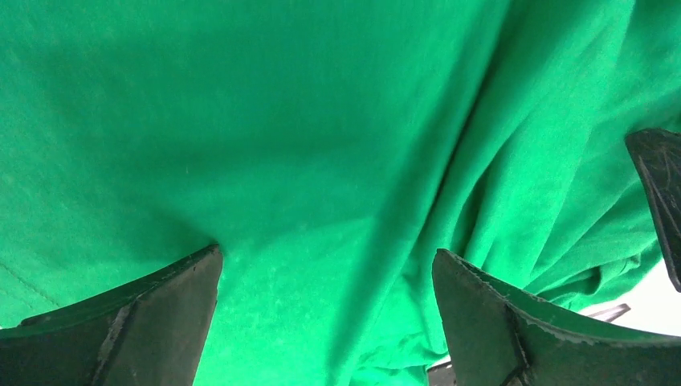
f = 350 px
the green shirt seen at column 321, row 145 z distance from camera - 12.7 cm
camera range to the surface at column 313, row 254 - 17.3 cm
depth at the surface at column 535, row 215 - 19.8 cm
line length the surface at column 6, row 219 to the green shirt seen at column 321, row 145 - 10.3 cm
the surface at column 6, row 219 depth estimate - 10.7 cm
